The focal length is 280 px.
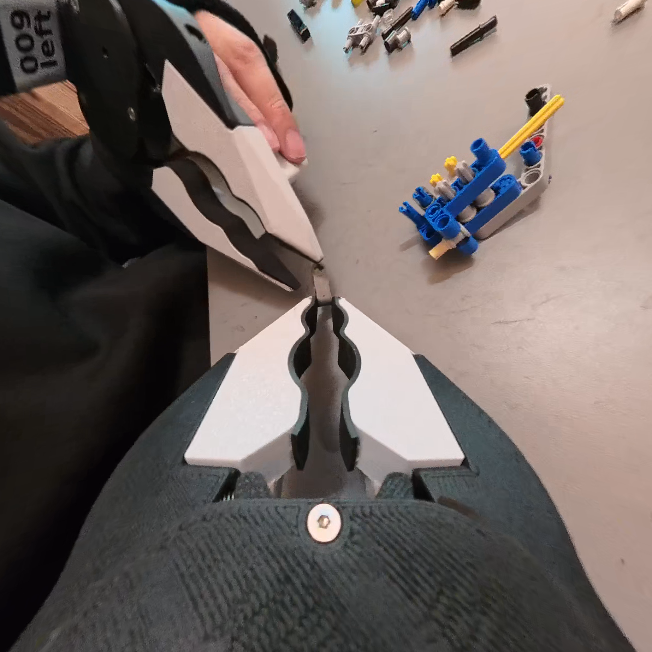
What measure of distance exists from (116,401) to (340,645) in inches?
7.92

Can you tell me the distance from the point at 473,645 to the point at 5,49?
23.5cm

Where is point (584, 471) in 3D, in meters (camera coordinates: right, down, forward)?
(0.085, 0.048, 0.094)

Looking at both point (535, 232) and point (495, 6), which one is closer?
point (535, 232)

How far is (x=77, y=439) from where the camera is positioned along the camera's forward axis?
0.163 metres

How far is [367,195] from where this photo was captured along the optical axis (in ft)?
0.571

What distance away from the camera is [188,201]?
0.509 feet

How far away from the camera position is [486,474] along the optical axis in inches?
2.41

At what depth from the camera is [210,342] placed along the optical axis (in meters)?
0.224

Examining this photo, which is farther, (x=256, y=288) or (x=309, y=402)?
(x=256, y=288)

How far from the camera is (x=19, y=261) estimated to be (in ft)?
0.632

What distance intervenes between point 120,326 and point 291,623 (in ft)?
0.741

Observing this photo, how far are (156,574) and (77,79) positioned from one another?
0.718 ft

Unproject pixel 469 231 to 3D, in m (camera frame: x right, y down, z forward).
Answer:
(0.062, -0.041, 0.124)

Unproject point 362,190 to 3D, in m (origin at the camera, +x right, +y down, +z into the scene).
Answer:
(0.023, -0.085, 0.177)

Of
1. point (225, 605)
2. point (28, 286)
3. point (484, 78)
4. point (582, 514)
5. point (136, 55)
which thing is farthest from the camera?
point (28, 286)

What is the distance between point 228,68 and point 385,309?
0.145 metres

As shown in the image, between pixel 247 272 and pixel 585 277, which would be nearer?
pixel 585 277

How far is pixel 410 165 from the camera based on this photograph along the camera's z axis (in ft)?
0.537

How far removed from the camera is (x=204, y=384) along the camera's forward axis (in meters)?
0.082

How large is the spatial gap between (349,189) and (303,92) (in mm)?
129

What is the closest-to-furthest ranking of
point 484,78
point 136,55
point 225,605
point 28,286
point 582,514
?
point 225,605 → point 582,514 → point 136,55 → point 484,78 → point 28,286

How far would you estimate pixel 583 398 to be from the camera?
99 millimetres
